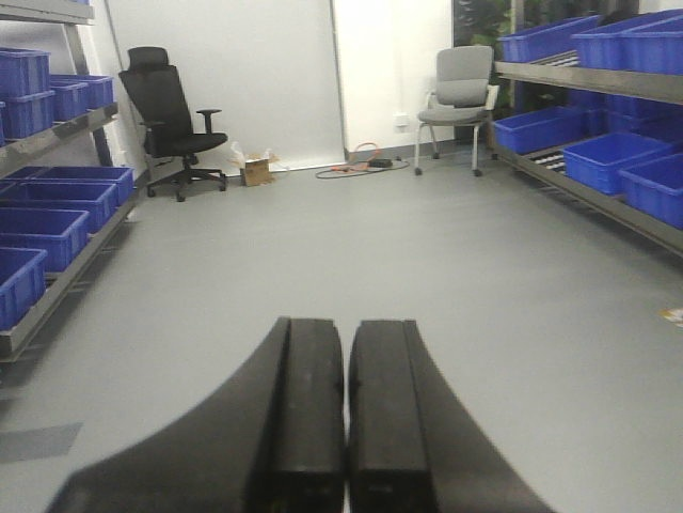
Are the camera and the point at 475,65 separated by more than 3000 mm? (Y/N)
Y
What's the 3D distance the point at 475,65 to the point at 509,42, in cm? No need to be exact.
They're about 77 cm apart.
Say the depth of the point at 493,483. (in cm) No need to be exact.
Depth: 7 cm.
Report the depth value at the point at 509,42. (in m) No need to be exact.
3.16 m from the camera.
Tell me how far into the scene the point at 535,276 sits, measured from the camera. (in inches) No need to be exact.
87 in.
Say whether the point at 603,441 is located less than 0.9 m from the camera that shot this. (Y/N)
N
